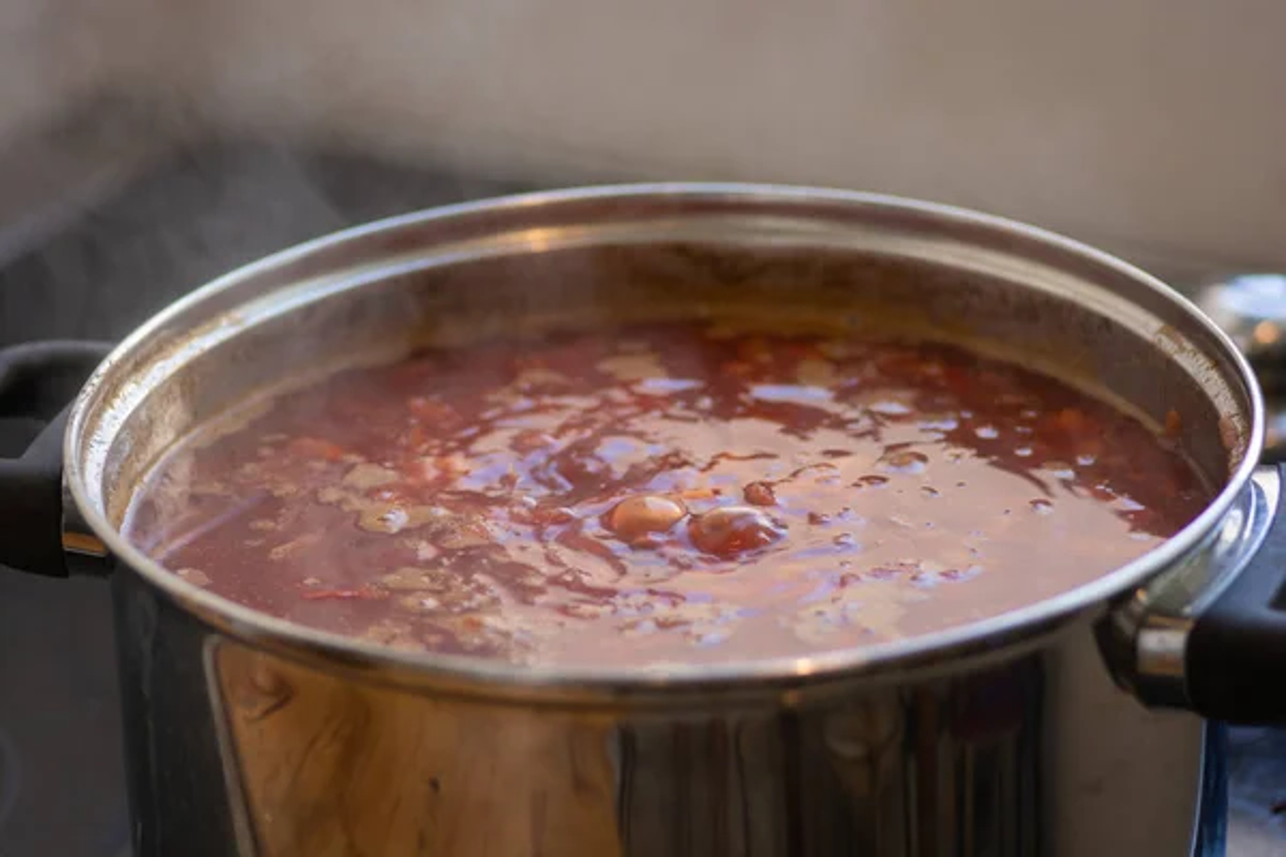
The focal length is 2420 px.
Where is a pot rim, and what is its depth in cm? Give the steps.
Position in the image: (674, 671)
Edges: (82, 517), (1257, 457)
Size in the image = √((1257 - 82)² + (517 - 457)²) = 1177 px
Physical size ≈ 24.5 cm
Distance = focal length × physical size / size in the image = 2420 × 24.5 / 1177 = 50.4 cm
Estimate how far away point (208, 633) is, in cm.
52.9
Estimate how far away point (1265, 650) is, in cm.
52.8
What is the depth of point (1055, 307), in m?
0.730
